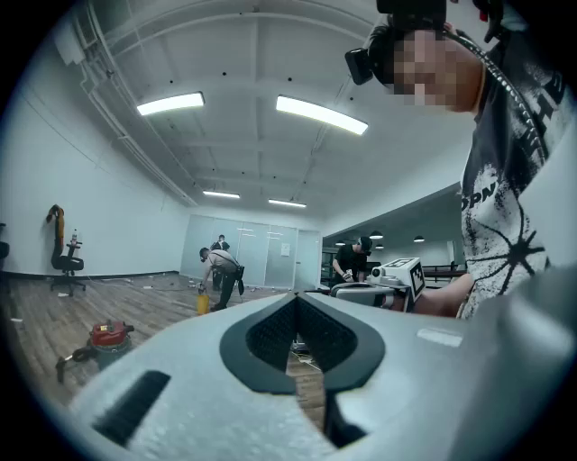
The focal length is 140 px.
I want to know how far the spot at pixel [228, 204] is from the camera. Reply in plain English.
From where the picture was taken, the spot at pixel [228, 204] is about 4.68 metres away.
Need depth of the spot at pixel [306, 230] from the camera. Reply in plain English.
The camera sees the spot at pixel [306, 230] at a depth of 5.10 metres.
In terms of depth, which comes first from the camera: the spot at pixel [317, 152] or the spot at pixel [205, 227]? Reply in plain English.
In the depth comparison of the spot at pixel [317, 152] and the spot at pixel [205, 227], the closer one is the spot at pixel [317, 152].
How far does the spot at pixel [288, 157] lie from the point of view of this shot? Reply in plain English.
The spot at pixel [288, 157] sits 3.05 metres from the camera.
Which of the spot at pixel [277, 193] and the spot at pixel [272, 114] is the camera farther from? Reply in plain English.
Out of the spot at pixel [277, 193] and the spot at pixel [272, 114], the one further from the camera is the spot at pixel [277, 193].
